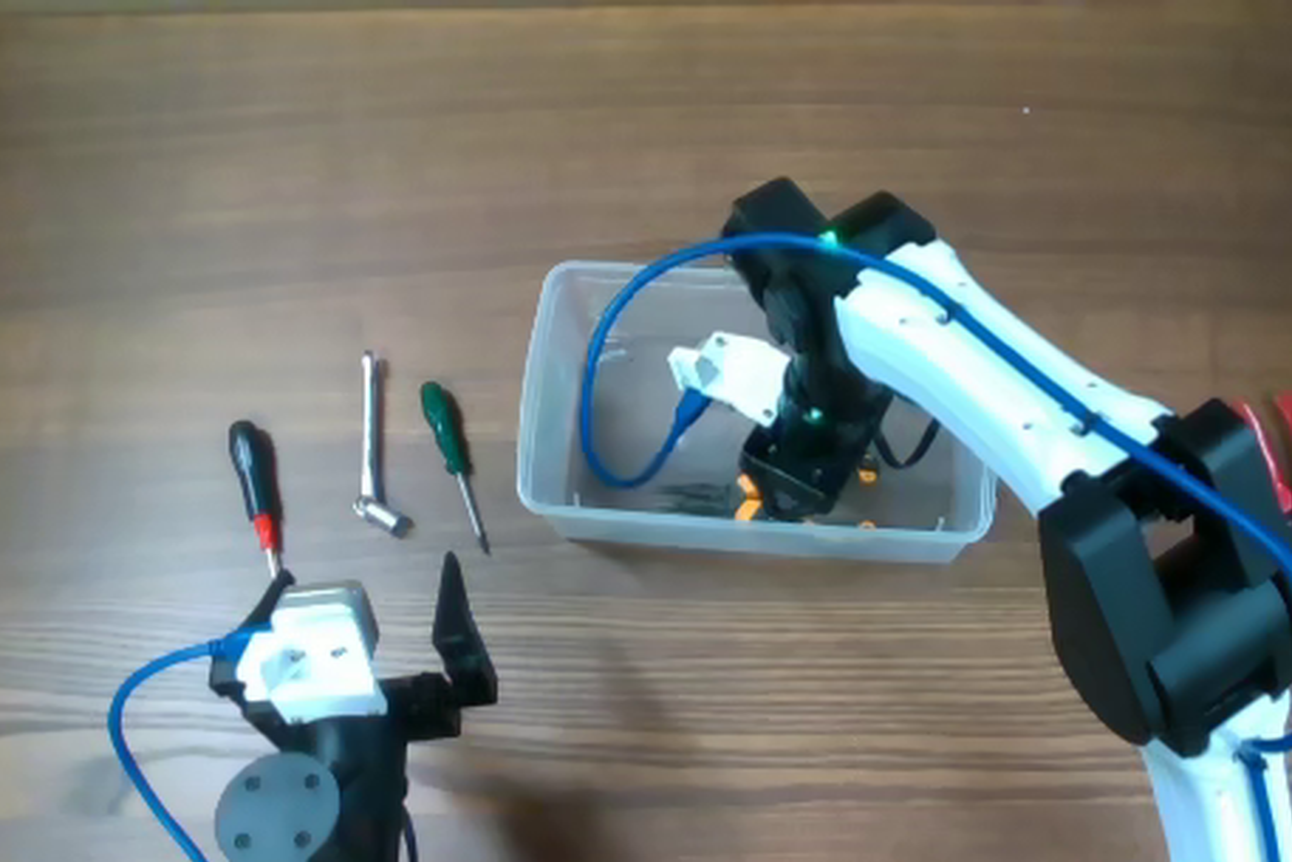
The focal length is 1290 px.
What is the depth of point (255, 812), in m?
0.583
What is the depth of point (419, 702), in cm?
69.2
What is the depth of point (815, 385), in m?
0.745
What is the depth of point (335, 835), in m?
0.582
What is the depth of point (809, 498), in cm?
79.0
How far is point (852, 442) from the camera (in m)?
0.794
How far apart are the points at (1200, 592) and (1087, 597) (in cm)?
5.9
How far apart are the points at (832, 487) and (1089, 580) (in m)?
0.304
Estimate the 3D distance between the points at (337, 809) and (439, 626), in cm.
14.3
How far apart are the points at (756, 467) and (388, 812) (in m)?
0.291
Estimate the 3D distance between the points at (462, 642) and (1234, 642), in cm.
39.3
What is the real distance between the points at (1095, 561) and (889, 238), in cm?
22.0
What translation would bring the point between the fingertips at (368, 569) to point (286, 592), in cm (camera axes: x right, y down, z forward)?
-4.7, 1.3, -0.3
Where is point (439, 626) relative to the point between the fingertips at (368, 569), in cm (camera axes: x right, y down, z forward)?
5.6, 2.8, -5.6
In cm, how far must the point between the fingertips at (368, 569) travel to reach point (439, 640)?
9.3
